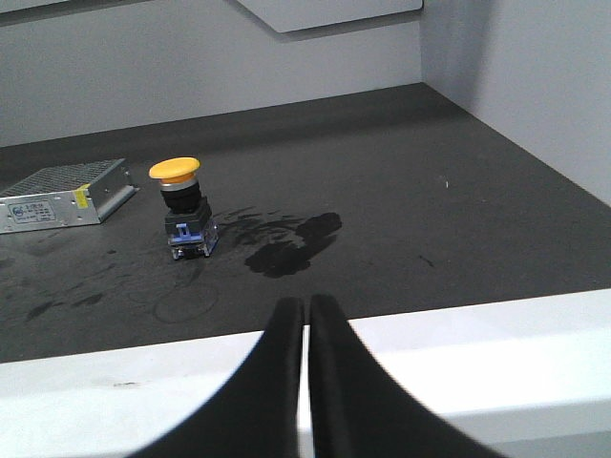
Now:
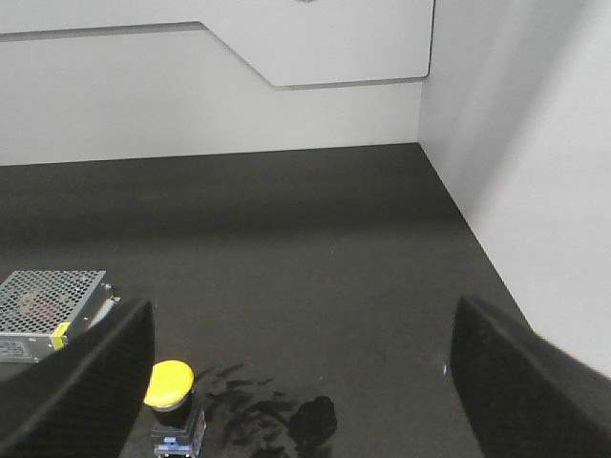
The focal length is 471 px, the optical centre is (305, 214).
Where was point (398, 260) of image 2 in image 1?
[403, 140]
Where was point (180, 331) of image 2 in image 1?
hidden
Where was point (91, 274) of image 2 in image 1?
[111, 161]
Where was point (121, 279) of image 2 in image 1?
[141, 179]
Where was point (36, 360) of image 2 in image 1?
[62, 223]
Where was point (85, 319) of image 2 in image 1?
[106, 190]
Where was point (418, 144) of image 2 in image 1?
[423, 83]
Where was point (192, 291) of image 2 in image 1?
[206, 178]
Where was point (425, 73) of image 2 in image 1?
[419, 6]
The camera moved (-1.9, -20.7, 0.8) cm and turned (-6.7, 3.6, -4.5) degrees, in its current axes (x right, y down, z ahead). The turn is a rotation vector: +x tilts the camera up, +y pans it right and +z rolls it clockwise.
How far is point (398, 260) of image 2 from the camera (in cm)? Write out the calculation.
In image 1: (403, 140)
Lens distortion: small
With the camera's turn undone = (403, 140) rotated by (6.7, -3.6, 4.5) degrees = (382, 90)
Shift in y = 90 − 260 = -170 px
Pixels from centre = 90 − 214 = -124 px
Depth = (focal length × move down − pixels from centre × move ahead) ÷ shift = (471 × (-20.7) − (-124) × 0.8) ÷ (-170) = (-9749.7 − (-99.2)) ÷ (-170) = -9650.5 ÷ (-170) = 56.8 cm
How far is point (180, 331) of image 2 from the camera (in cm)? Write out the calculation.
In image 1: hidden, so can't triangulate
Depth by eye ≈ 48.4 cm
